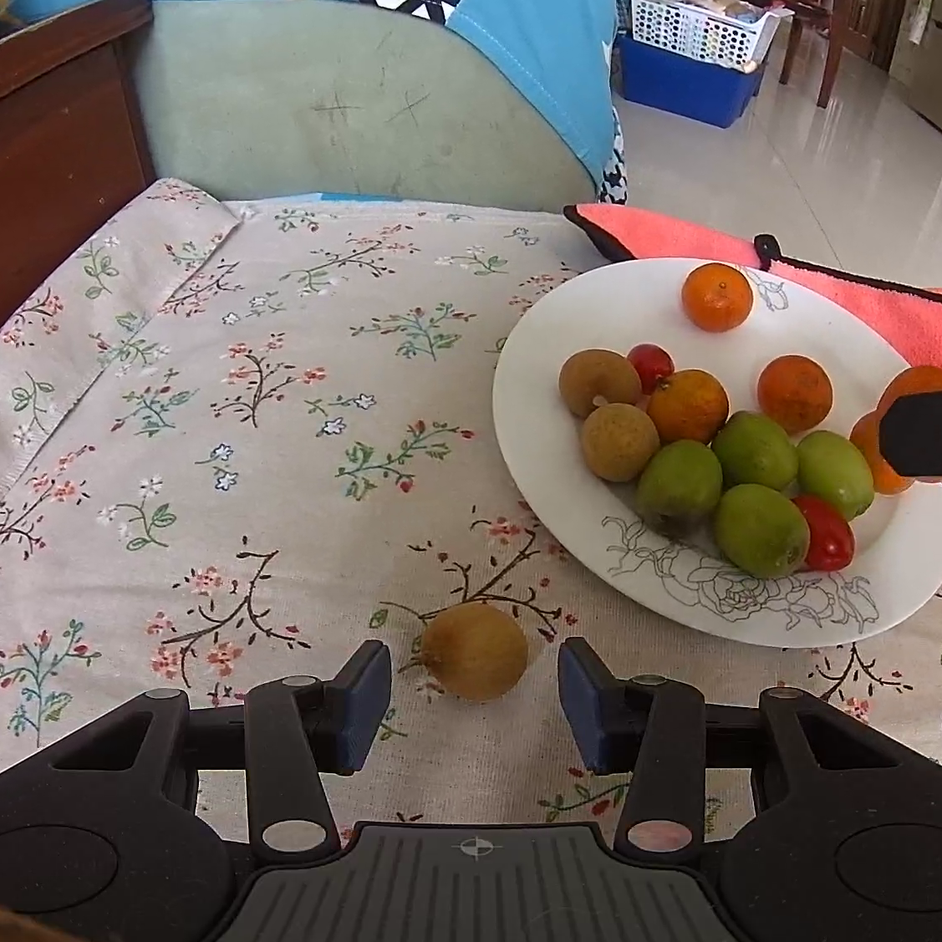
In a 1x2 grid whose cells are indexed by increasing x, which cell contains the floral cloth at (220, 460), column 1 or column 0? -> column 0
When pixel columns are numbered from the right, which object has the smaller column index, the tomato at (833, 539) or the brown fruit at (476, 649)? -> the tomato
